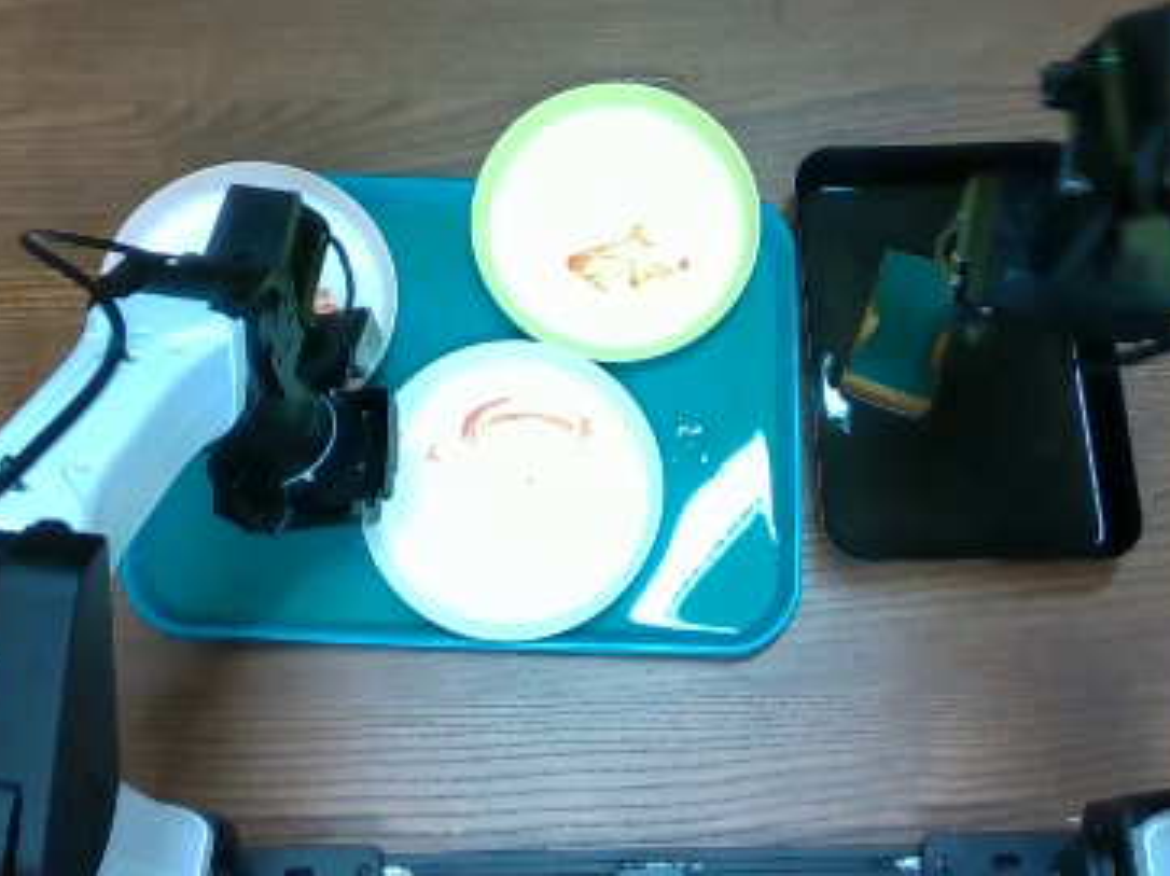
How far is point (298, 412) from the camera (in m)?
0.745
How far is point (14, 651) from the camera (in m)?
0.445
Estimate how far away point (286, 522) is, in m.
0.804
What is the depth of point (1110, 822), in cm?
69.8
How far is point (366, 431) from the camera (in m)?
0.801
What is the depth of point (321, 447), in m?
0.770
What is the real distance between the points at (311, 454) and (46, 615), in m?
0.322
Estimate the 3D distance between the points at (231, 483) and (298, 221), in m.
0.157
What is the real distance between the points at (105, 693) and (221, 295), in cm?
20.3
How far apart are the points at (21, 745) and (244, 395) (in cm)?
21.8
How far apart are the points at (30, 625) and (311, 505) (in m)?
0.346
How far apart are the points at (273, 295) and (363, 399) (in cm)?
15.7
